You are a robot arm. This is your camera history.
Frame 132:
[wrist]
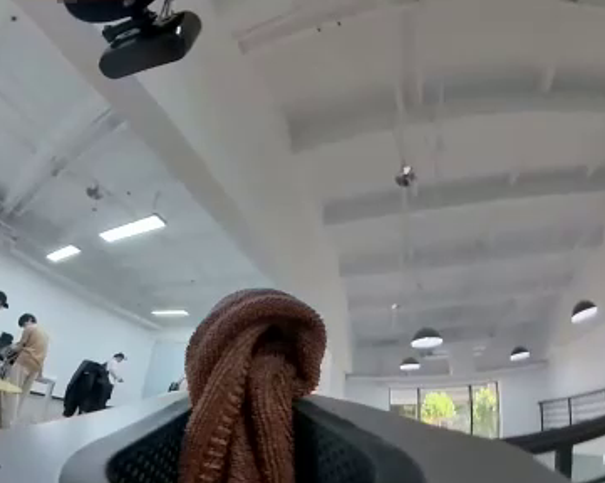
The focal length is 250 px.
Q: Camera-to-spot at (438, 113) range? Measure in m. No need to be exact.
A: Approx. 2.7 m.
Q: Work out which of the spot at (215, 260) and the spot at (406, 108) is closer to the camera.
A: The spot at (406, 108).
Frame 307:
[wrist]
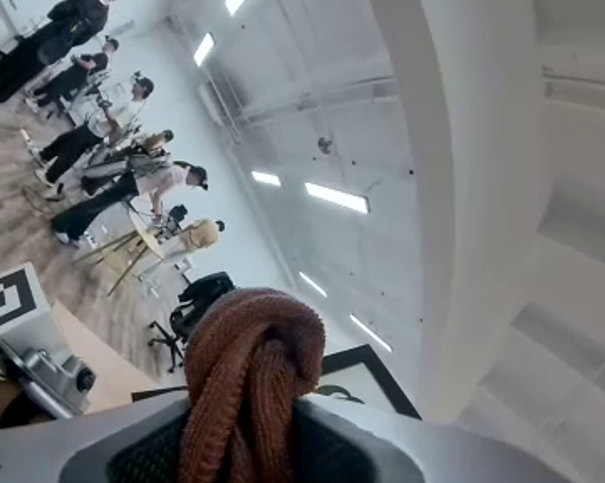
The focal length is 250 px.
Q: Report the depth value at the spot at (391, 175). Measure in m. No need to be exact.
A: Approx. 3.9 m.
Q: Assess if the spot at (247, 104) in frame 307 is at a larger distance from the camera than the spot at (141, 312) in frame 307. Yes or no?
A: Yes.
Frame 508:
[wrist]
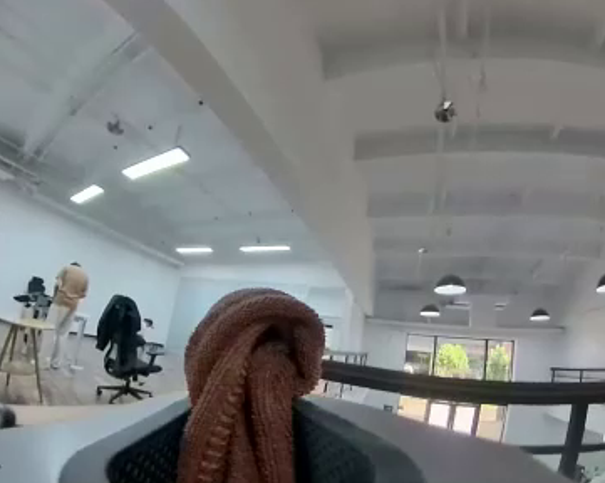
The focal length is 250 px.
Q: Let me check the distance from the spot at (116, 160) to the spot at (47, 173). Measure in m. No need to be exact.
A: Approx. 2.3 m.
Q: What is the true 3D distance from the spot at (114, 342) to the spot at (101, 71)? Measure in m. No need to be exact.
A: Approx. 3.6 m.
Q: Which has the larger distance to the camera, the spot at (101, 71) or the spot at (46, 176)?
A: The spot at (46, 176).
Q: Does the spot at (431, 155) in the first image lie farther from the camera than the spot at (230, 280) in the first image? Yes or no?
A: No.
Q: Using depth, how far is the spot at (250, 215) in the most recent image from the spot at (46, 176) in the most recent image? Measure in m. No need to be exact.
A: Approx. 5.5 m.
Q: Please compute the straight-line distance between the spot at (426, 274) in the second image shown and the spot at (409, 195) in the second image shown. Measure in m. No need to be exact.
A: Approx. 2.5 m.
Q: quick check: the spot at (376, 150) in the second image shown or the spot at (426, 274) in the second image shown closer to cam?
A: The spot at (426, 274) in the second image shown.
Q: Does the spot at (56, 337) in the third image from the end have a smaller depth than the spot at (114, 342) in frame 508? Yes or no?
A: No.
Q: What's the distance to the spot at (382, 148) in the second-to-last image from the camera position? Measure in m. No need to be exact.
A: Approx. 3.7 m.
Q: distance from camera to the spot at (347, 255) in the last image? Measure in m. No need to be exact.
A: Approx. 4.1 m.
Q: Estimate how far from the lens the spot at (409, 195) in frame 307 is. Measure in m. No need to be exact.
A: Approx. 3.8 m.
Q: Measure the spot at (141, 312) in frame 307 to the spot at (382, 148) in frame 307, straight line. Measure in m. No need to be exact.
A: Approx. 4.3 m.
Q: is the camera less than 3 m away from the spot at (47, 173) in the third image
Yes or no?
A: No.
